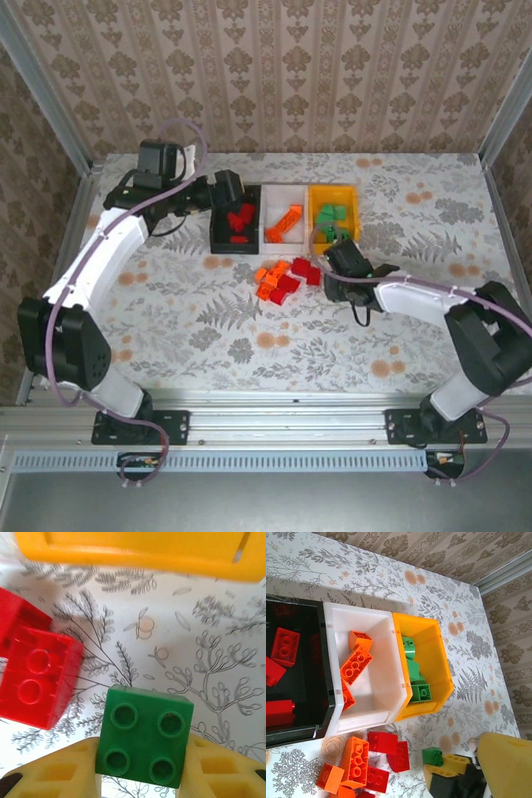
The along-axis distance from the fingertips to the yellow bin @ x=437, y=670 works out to 30.2 cm.
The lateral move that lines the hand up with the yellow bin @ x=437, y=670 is 13.3 cm to the right.
